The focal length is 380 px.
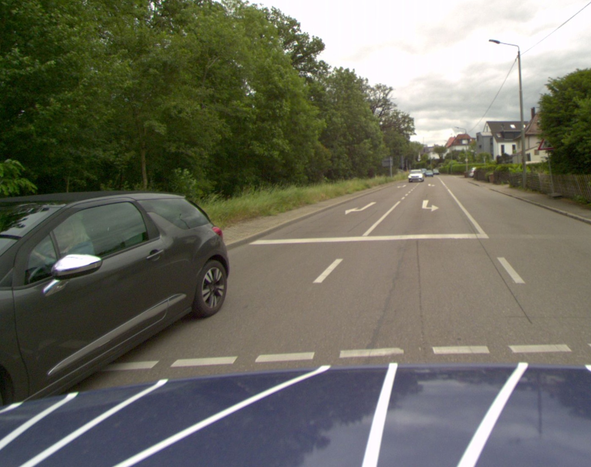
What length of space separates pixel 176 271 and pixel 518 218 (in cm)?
1049

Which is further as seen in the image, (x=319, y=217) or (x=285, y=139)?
(x=285, y=139)

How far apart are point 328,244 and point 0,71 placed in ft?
28.0

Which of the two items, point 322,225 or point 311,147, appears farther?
point 311,147

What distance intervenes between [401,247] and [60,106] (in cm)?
918

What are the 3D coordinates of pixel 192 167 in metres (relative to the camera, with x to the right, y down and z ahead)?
(-4.26, -2.99, 18.41)

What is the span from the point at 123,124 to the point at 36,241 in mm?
16604

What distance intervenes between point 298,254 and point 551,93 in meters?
12.4

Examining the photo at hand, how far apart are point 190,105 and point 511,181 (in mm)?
20672

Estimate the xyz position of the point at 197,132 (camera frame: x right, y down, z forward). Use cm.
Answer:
(-394, -433, 1749)

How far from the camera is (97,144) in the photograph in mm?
15305

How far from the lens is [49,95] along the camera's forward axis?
11.3 metres

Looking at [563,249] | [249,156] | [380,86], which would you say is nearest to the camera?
[563,249]

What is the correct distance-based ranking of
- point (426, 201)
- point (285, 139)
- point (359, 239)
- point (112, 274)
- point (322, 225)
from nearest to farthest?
1. point (112, 274)
2. point (359, 239)
3. point (322, 225)
4. point (426, 201)
5. point (285, 139)

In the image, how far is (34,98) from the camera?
13010 mm

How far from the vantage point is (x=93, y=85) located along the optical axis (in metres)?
11.4

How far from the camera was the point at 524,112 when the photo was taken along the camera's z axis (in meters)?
19.4

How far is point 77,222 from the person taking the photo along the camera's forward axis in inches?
143

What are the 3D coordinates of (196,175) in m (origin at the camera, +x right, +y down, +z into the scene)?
(-4.24, -2.72, 19.12)

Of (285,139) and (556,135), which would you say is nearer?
(556,135)

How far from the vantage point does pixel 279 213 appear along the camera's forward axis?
15.2 metres

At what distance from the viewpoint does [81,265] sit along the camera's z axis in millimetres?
3758

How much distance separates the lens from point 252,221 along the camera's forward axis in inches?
534
